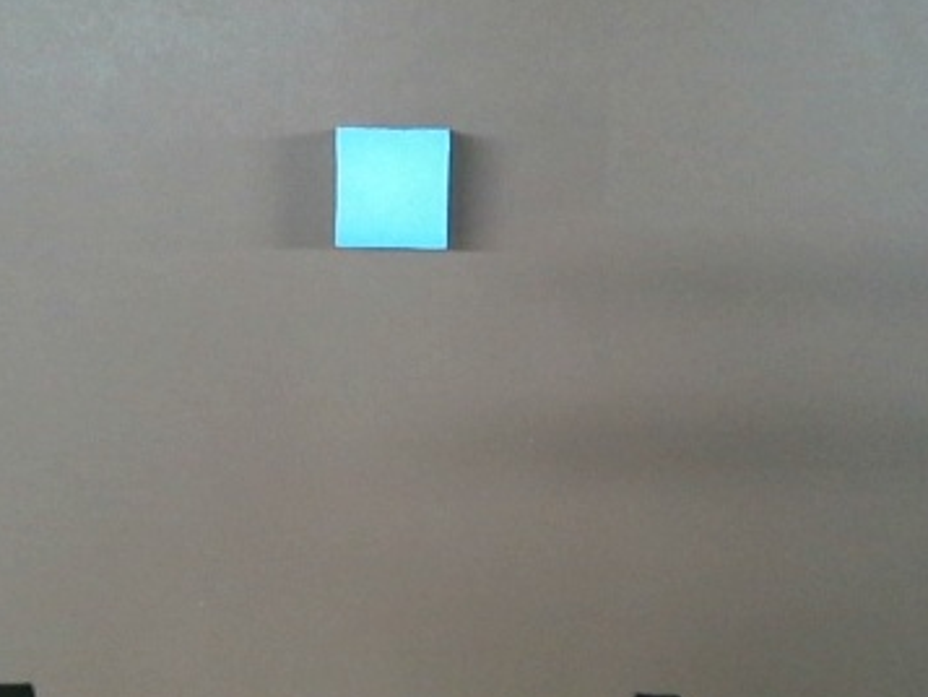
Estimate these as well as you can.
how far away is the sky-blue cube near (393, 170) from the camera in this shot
51.8 cm
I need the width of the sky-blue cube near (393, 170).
5.6 cm
